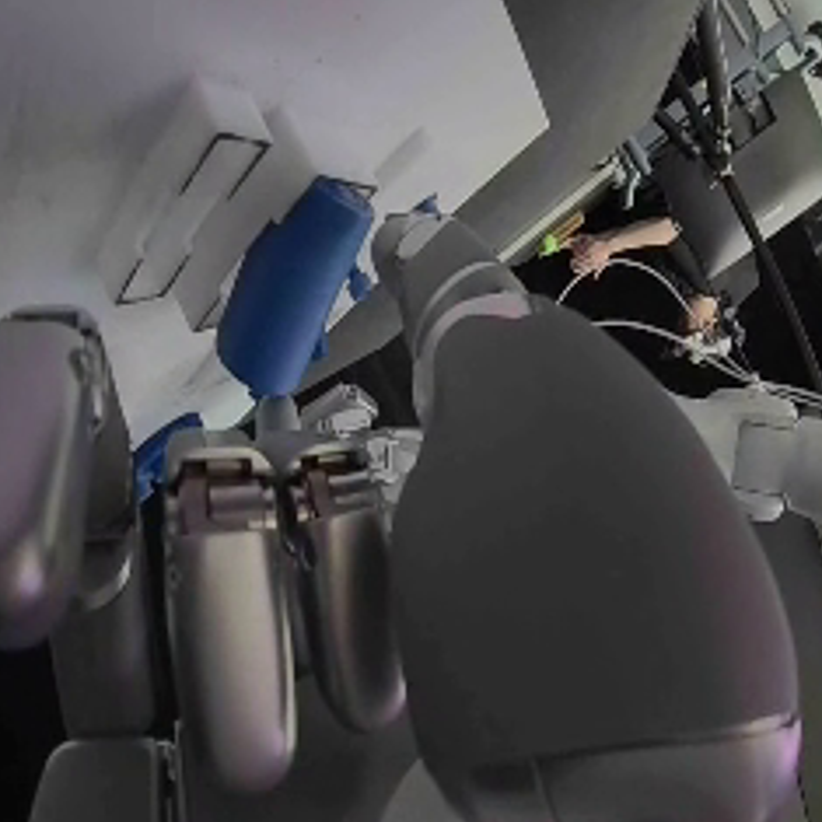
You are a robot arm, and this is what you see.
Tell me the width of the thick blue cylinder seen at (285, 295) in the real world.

I'd put it at 1.1 in.

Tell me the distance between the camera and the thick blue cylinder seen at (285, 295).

5.4 in from the camera.

